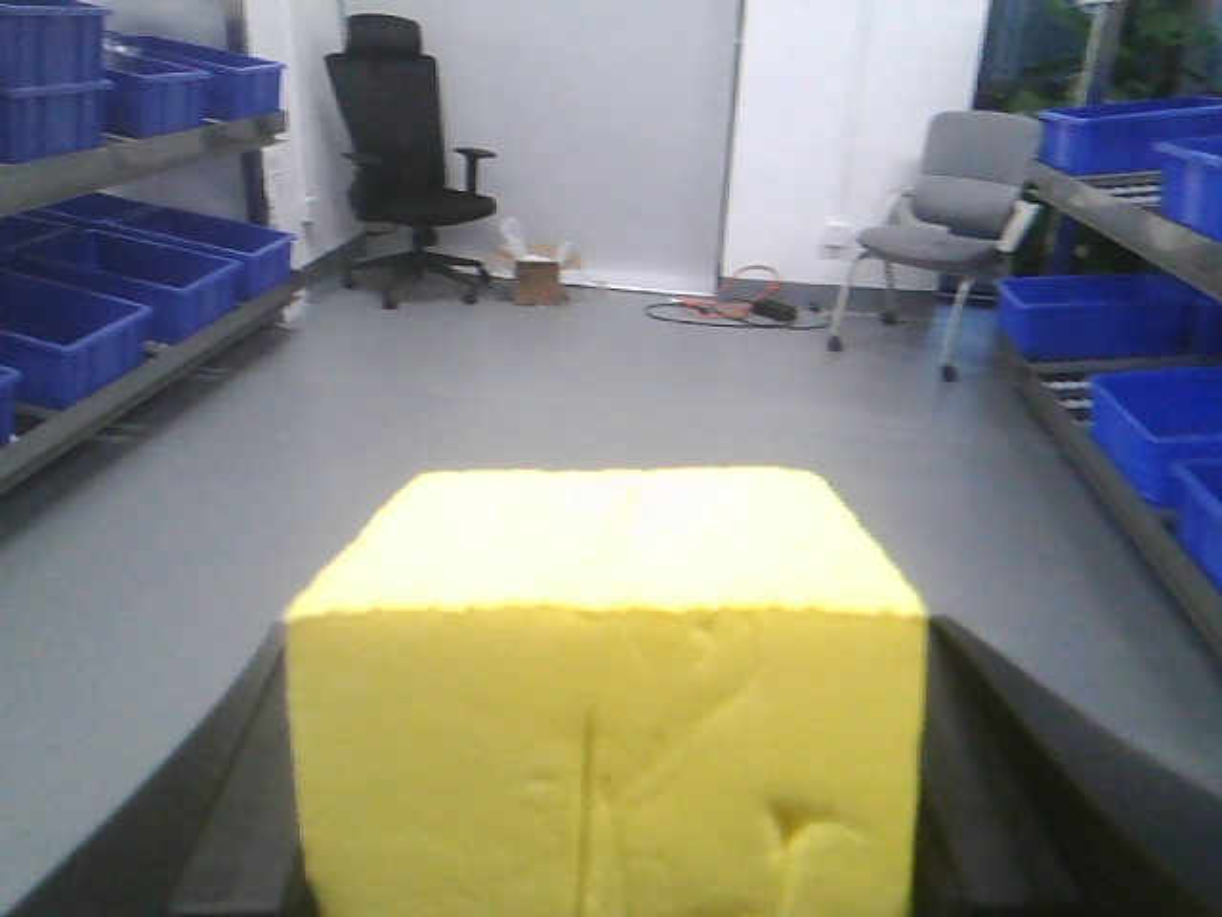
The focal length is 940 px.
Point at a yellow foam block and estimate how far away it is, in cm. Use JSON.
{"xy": [608, 705], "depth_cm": 7.6}
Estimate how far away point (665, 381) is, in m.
3.127
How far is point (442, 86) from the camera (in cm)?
403.5
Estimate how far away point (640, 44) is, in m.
3.856
